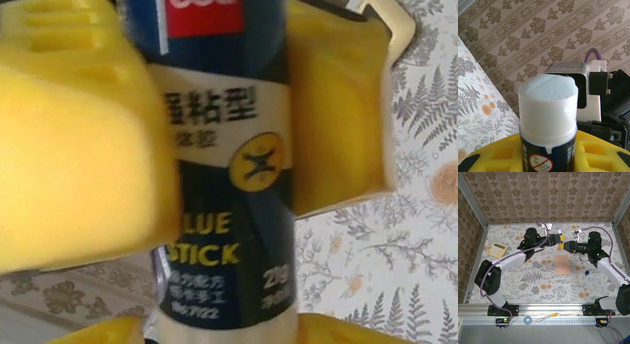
To reach the glue stick near (203,108), how far do I go left or right, up or down, forward or back? (in mm)
Left 2 millimeters, up 50 millimeters, back 9 millimeters.
